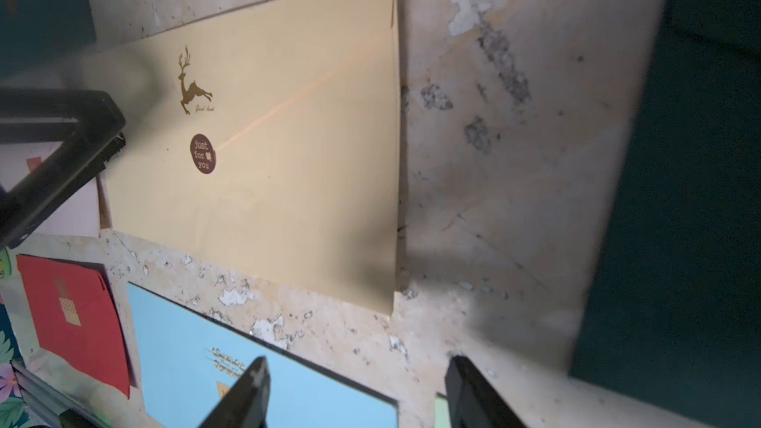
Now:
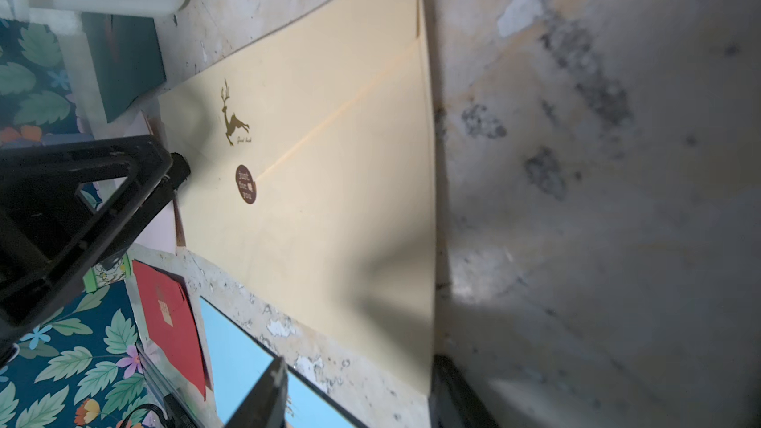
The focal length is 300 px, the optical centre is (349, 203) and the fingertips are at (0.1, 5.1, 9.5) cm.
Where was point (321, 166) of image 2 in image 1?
[295, 134]
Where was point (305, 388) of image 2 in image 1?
[266, 351]
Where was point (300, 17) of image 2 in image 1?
out of view
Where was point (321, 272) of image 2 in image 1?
[288, 233]
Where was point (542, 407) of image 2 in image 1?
[472, 307]
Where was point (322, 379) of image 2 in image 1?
[282, 337]
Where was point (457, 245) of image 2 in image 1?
[413, 194]
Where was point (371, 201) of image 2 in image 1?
[343, 164]
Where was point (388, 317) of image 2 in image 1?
[356, 262]
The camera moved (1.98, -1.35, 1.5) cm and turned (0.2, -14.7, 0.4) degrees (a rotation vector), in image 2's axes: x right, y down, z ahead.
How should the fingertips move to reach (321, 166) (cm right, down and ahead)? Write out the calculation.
Match in image 1: (295, 134)
Lens distortion: small
Without the rotation = (295, 134) rotated by (-0.2, 14.7, -0.4) degrees = (372, 136)
Shift in x = 372 - 321 = 51 px
Pixels from centre = 372 - 349 = 23 px
Depth = (focal length * move right - pixels from centre * move ahead) / shift = (300 * 1.98 - 23 * 1.5) / 51 = (594 - 34.5) / 51 = 559.5 / 51 = 11.0 cm
Right of the camera ~ -1.0 cm
Down from the camera ~ -1.2 cm
From the fingertips = (right, down, depth) - fingertips = (-1.0, -1.2, 11.0) - (0.1, 5.1, 9.5) = (-1.1, -6.3, 1.5) cm
Between the fingers? no
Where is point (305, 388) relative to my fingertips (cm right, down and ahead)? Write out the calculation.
Match in image 1: (266, 351)
Lens distortion: small
Without the rotation = (266, 351) rotated by (-0.2, 14.7, -0.4) degrees = (346, 347)
Shift in x = 346 - 305 = 41 px
Pixels from centre = 346 - 349 = -3 px
Depth = (focal length * move right - pixels from centre * move ahead) / shift = (300 * 1.98 - (-3) * 1.5) / 41 = (594 - (-4.5)) / 41 = 598.5 / 41 = 14.6 cm
Right of the camera ~ -2.1 cm
Down from the camera ~ 8.5 cm
From the fingertips = (right, down, depth) - fingertips = (-2.1, 8.5, 14.6) - (0.1, 5.1, 9.5) = (-2.2, 3.4, 5.1) cm
Between the fingers? no
